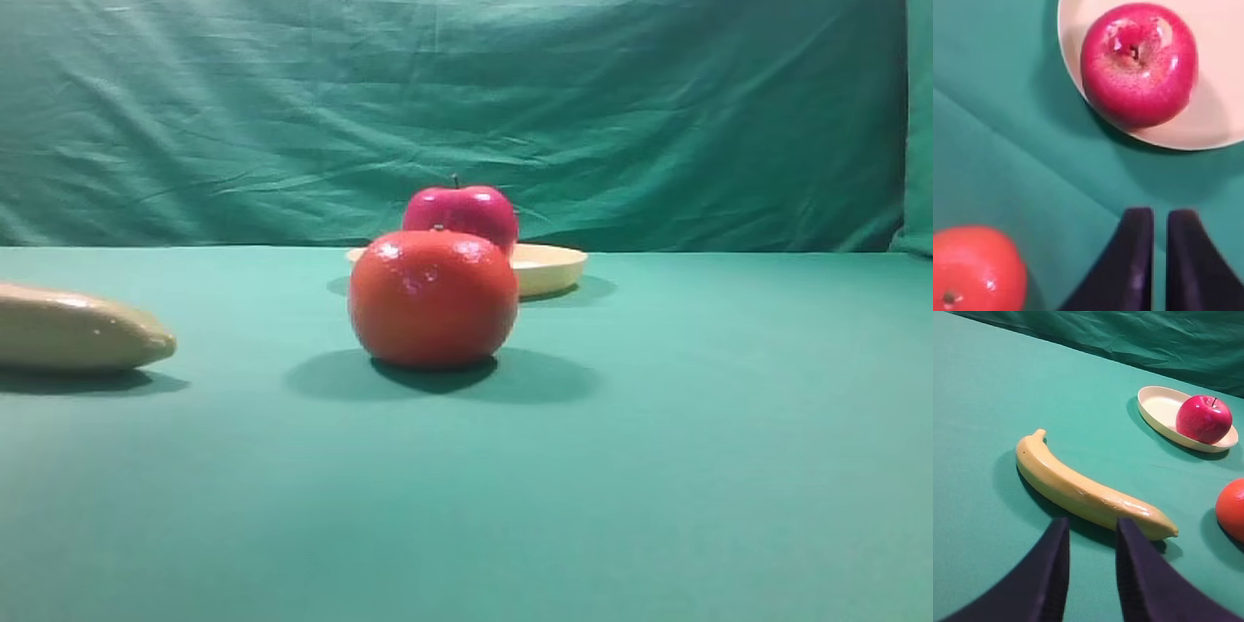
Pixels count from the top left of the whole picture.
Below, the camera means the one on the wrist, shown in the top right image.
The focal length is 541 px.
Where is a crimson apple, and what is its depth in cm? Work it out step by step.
Pixel: (1137, 65)
Endpoints: (1139, 3), (1139, 129)
Apparent size = 129 - 3 = 126 px
Actual size ≈ 7.6 cm
Distance from the camera = focal length * actual size / apparent size = 541 * 7.6 / 126 = 32.6 cm
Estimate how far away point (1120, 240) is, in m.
0.10
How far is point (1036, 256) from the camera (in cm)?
36.0
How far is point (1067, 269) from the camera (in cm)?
35.9
